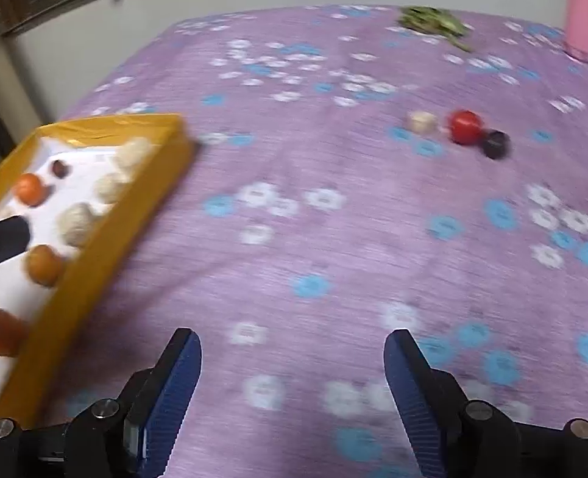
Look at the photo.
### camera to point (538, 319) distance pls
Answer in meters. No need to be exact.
0.18 m

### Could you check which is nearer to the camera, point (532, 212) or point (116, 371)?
Point (116, 371)

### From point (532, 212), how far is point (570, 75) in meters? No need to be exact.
0.30 m

